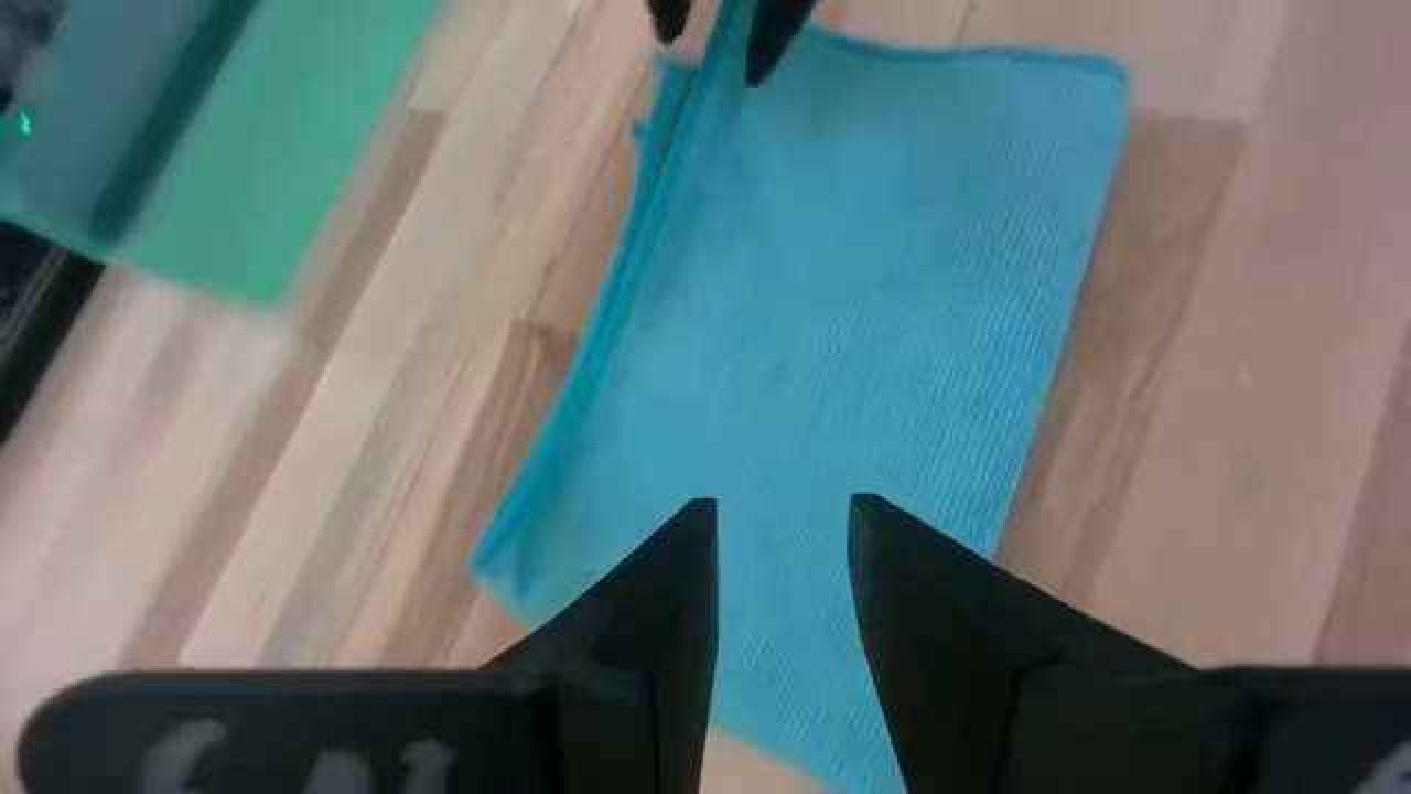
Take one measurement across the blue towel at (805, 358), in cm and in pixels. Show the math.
Physical span ≈ 14.9 cm
Opposite edges: (608, 282), (1029, 446)
Span in the image = √((1029 - 608)² + (446 - 282)²) = 452 px
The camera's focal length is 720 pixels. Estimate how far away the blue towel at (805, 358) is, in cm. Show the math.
Depth = focal length × physical span / span in the image = 720 × 14.9 / 452 = 23.7 cm
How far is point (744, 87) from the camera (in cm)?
26.9
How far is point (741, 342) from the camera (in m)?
0.238
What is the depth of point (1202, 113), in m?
0.206
